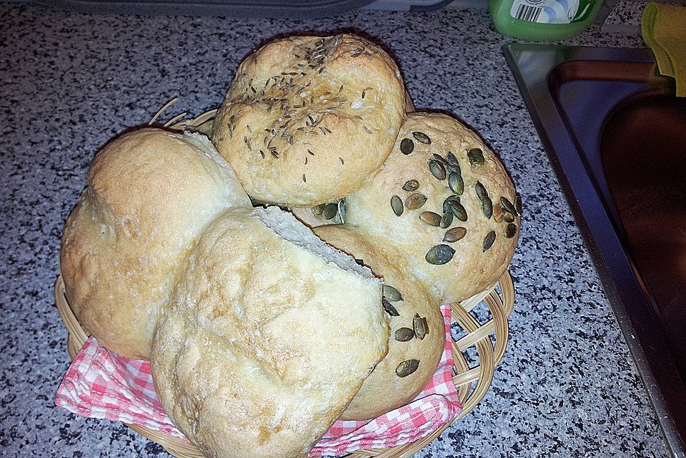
- Which one is closer up, the surface at <549, 331> or the floury bread roll seen at <139, 231>?
= floury bread roll seen at <139, 231>
- Which is more close to camera, the surface at <421, 254> or the surface at <239, 242>?
= surface at <239, 242>
- What is the depth value of the bread roll with pumpkin seeds seen at <403, 328>, in cm? Number only.
= 32.3
